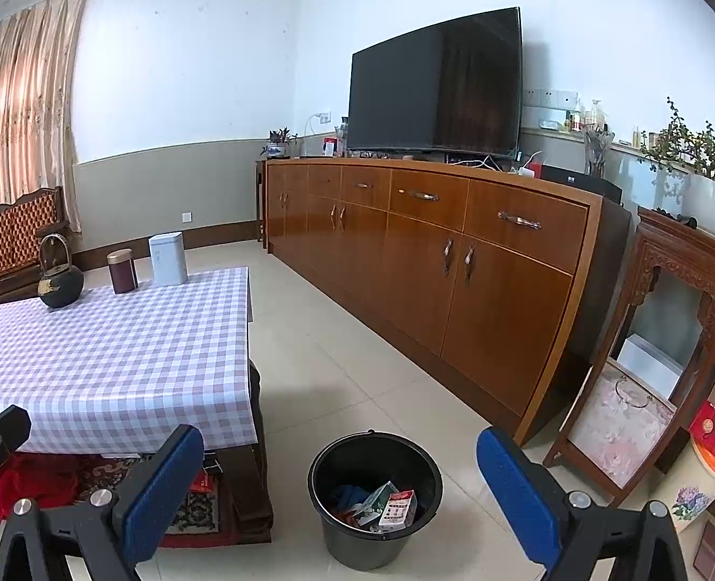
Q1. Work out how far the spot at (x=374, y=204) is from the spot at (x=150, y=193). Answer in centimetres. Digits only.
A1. 216.8

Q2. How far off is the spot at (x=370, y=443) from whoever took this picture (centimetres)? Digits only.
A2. 60.1

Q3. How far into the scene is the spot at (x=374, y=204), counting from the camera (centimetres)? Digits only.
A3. 131.6

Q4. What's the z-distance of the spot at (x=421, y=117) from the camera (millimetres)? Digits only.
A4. 1344

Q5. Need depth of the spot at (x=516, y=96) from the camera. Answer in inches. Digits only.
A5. 36.7

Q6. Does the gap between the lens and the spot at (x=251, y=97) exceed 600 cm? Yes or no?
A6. no

